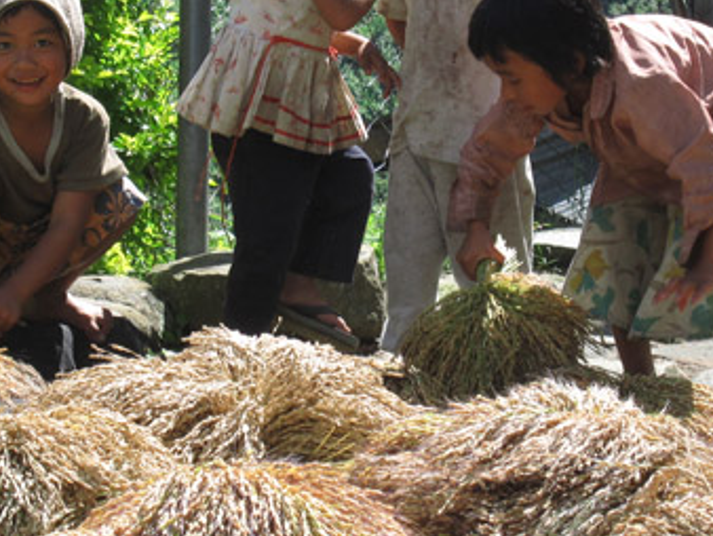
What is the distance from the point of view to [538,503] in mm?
2679

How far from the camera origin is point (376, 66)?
203 inches

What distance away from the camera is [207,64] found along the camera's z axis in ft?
16.4

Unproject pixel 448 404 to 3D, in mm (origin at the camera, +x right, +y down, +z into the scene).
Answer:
(191, 284, 3410)

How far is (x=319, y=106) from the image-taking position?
497 centimetres

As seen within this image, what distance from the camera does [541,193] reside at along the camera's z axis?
11.5 metres

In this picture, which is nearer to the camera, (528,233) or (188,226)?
(528,233)

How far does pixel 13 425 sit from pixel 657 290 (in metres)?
2.10

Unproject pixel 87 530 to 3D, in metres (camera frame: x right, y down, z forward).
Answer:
(-0.41, 0.40, 2.46)

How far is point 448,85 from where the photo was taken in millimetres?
5016

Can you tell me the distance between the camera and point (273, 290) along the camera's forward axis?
495 centimetres

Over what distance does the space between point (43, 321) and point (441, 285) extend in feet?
8.25

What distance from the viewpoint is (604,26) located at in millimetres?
4048

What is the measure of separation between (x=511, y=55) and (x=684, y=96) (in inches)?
17.1

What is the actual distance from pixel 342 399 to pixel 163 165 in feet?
12.2

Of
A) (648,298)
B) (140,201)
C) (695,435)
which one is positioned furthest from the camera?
(140,201)

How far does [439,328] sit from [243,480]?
4.47 feet

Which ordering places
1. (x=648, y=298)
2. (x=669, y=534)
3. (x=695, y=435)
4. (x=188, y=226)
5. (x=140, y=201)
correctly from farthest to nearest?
(x=188, y=226)
(x=140, y=201)
(x=648, y=298)
(x=695, y=435)
(x=669, y=534)

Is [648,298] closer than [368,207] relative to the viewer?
Yes

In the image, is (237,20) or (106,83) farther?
(106,83)

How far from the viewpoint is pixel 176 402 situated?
308 cm

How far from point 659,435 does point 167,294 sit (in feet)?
10.8

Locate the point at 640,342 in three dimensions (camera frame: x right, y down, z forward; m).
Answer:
(0.79, 0.21, 4.57)
